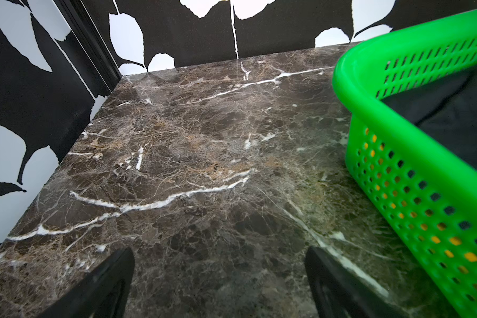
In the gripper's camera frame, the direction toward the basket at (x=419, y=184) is up.
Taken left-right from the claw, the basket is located 13 cm right.
